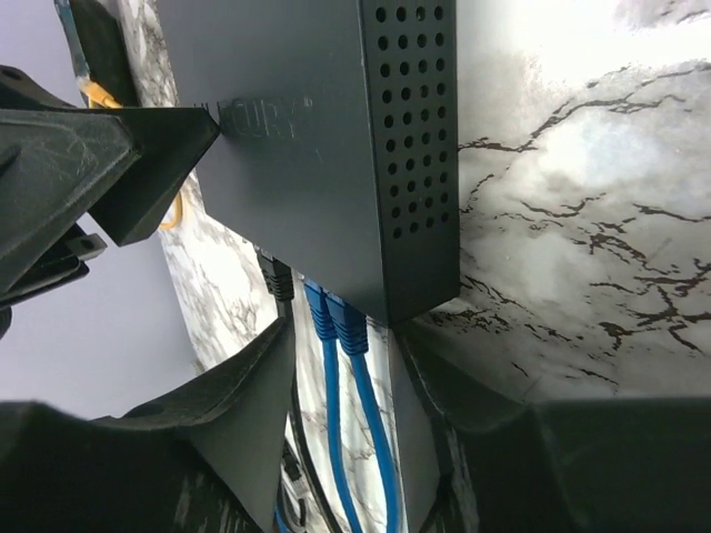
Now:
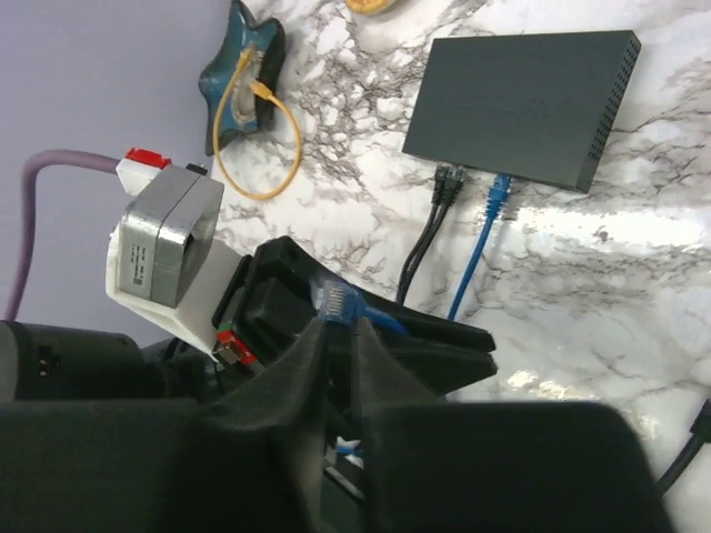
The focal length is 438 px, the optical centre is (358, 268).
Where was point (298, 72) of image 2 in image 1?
[134, 51]
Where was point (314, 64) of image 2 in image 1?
[138, 36]
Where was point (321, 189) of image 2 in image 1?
[201, 221]
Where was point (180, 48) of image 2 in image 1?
[40, 48]
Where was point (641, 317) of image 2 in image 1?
out of view
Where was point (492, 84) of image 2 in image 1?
[224, 68]
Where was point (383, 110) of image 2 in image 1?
hidden
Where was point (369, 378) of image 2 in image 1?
on the gripper
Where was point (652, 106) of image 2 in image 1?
[557, 58]
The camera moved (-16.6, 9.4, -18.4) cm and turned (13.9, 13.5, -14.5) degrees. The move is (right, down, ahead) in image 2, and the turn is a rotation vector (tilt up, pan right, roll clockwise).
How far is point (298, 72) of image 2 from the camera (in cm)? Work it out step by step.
In image 1: (134, 51)
Lens distortion: small
With the camera's turn undone = (134, 51) rotated by (-13.9, -13.5, 14.5) degrees = (73, 88)
Shift in x = 73 - 298 = -225 px
Pixels from centre = 73 - 358 = -285 px
Depth = (focal length * move right - pixels from centre * move ahead) / shift = (438 * (-16.6) - (-285) * (-18.4)) / (-225) = (-7270.8 - 5244) / (-225) = -12514.8 / (-225) = 55.6 cm
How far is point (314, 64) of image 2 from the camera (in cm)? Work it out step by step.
In image 1: (138, 36)
Lens distortion: small
With the camera's turn undone = (138, 36) rotated by (-13.9, -13.5, 14.5) degrees = (84, 77)
Shift in x = 84 - 314 = -230 px
Pixels from centre = 84 - 358 = -274 px
Depth = (focal length * move right - pixels from centre * move ahead) / shift = (438 * (-16.6) - (-274) * (-18.4)) / (-230) = (-7270.8 - 5041.6) / (-230) = -12312.4 / (-230) = 53.5 cm
